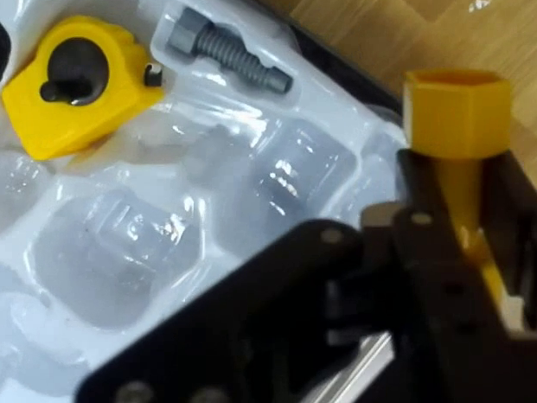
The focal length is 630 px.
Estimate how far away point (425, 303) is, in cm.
9.4
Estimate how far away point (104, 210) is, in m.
0.284
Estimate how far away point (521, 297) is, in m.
0.144
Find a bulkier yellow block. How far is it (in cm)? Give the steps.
Pixel: (57, 127)
Edges: (13, 126), (135, 43)
Size in the image = √((135 − 13)² + (126 − 43)²) = 148 px
Physical size ≈ 6.6 cm
Distance from the camera = focal length × physical size / size in the image = 630 × 6.6 / 148 = 28.1 cm
